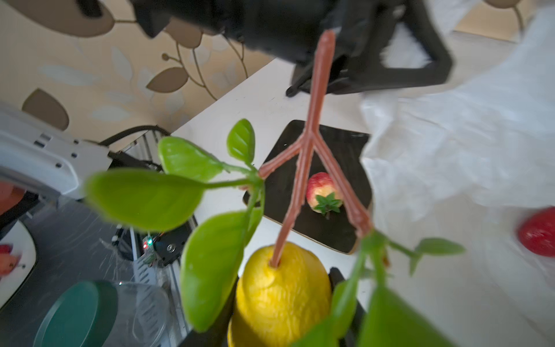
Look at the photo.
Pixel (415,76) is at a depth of 12.7 centimeters.
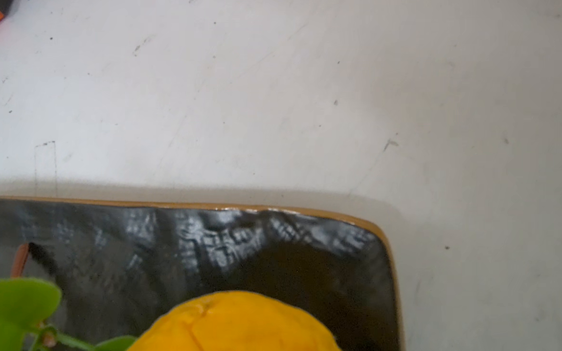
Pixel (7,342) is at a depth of 6.4 centimeters.
